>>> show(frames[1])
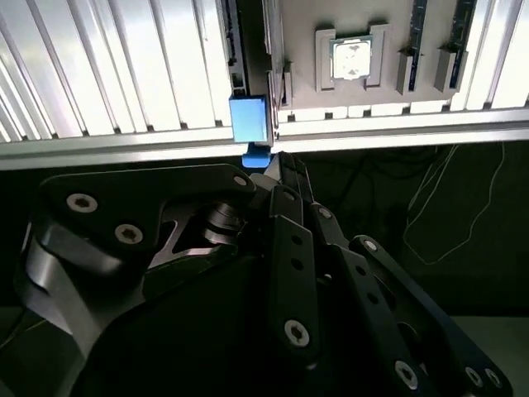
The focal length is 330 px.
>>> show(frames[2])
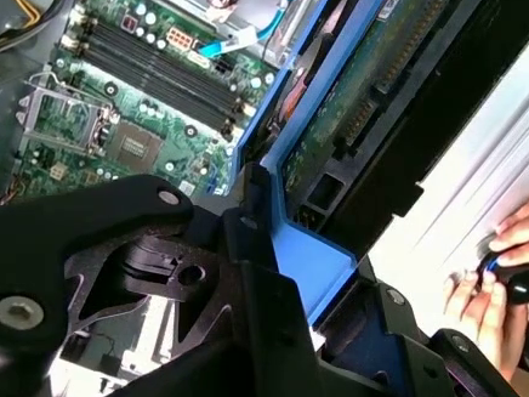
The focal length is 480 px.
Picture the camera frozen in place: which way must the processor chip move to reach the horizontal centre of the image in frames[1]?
Left
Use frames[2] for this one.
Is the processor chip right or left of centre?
Left
